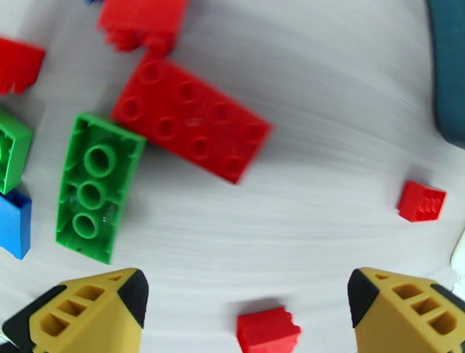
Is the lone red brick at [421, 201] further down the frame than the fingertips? No
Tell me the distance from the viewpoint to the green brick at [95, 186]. ~9 cm
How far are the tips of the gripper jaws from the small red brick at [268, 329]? ~9 cm
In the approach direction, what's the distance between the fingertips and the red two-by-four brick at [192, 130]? ~3 cm
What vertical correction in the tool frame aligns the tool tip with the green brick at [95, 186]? 4 cm up
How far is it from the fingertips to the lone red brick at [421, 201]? ~17 cm
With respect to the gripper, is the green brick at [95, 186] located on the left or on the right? Left
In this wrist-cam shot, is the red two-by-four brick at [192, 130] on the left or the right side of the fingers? Left
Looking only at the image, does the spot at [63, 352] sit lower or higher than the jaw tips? Lower
